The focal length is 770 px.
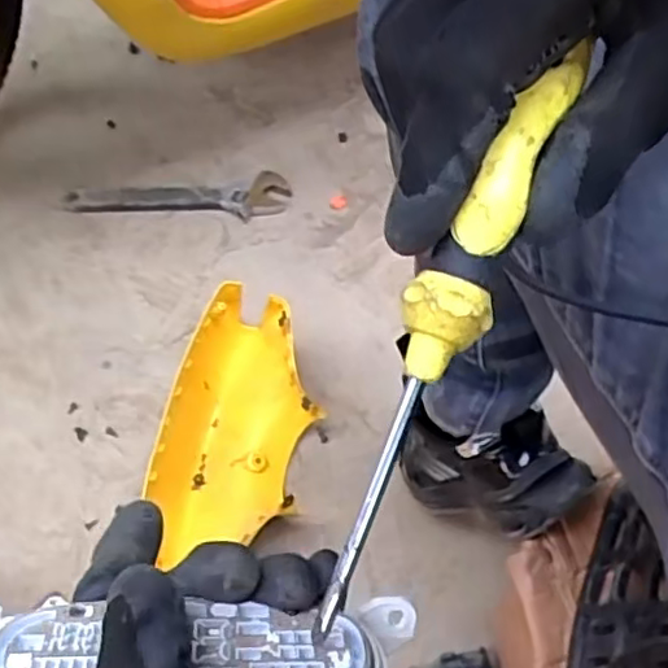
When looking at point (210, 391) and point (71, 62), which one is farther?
point (71, 62)

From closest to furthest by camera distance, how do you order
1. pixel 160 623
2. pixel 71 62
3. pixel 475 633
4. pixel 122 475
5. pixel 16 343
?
pixel 160 623, pixel 475 633, pixel 122 475, pixel 16 343, pixel 71 62

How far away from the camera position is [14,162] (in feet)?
3.520

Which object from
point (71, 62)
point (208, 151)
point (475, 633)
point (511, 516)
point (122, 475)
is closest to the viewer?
point (511, 516)

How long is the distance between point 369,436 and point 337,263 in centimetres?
23.9

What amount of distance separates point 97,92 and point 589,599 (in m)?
1.020

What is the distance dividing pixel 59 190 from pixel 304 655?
37.35 inches

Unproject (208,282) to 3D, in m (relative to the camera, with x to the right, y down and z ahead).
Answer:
(-0.159, -0.064, 0.974)

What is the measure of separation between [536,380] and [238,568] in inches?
14.10

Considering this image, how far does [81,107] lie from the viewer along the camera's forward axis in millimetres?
1156

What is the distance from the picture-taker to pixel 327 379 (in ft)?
2.942

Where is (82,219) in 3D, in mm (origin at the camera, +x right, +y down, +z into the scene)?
(-331, -149, 1015)

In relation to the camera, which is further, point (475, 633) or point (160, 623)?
point (475, 633)

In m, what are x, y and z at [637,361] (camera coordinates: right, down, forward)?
(0.151, 0.014, 0.385)

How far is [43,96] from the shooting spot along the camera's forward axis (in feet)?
3.831

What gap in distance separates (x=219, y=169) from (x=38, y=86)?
0.379 metres

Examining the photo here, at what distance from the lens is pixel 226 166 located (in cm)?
107.0

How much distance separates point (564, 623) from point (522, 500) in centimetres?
9.5

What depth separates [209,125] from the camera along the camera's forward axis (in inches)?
44.52

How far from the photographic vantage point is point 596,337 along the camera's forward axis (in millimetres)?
394

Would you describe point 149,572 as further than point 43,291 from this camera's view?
No

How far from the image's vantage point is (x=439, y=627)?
72.8cm

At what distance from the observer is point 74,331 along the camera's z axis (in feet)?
3.087
